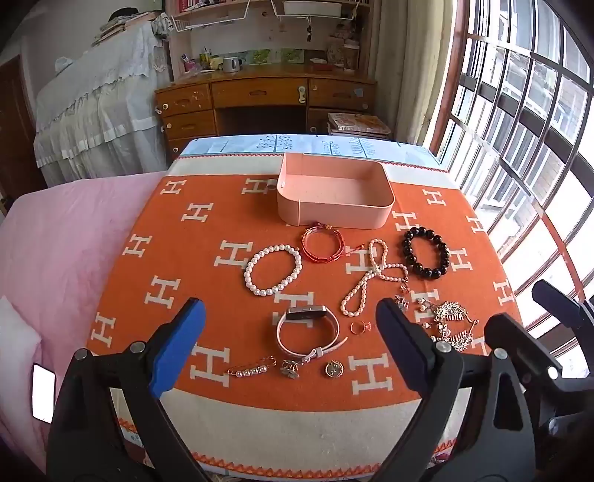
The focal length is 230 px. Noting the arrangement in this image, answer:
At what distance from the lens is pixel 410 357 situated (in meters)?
0.069

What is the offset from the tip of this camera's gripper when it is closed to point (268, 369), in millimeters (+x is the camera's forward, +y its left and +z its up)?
(71, 23, -105)

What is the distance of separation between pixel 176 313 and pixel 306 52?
164.7 centimetres

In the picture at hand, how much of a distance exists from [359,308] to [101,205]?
796 millimetres

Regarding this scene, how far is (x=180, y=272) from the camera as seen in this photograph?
275mm

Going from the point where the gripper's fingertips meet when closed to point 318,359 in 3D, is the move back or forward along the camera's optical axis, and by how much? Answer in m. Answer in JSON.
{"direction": "forward", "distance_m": 0.079}

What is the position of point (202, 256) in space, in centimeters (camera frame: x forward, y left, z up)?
(29.3, 12.1, -3.3)

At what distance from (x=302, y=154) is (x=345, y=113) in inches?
28.65

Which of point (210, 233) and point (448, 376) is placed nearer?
point (448, 376)

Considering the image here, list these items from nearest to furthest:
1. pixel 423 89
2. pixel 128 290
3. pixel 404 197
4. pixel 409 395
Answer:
pixel 409 395, pixel 128 290, pixel 404 197, pixel 423 89

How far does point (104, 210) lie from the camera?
54.5 cm

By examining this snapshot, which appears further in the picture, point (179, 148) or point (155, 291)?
point (179, 148)

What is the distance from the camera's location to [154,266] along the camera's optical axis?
0.280m

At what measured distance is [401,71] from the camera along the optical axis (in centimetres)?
69.0

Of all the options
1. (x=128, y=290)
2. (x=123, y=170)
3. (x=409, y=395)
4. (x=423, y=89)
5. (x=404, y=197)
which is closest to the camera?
(x=409, y=395)

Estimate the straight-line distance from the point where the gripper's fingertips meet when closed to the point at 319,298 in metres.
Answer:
0.137

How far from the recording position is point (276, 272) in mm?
279

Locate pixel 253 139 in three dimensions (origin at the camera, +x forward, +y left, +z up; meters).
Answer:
(0.522, 0.092, 0.228)

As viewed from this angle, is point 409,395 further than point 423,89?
No

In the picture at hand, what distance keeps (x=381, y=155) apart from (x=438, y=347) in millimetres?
501

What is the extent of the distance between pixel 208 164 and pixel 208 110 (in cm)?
81.3

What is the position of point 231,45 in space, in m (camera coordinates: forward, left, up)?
(1.131, 0.414, 1.287)

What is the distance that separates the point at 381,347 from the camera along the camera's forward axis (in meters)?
0.214

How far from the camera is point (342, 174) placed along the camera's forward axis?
40.2 cm

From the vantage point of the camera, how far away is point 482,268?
0.272 m

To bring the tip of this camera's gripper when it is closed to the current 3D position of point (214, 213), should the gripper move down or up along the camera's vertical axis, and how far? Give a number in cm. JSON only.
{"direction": "up", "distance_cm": 6.6}

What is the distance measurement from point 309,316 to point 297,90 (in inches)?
42.05
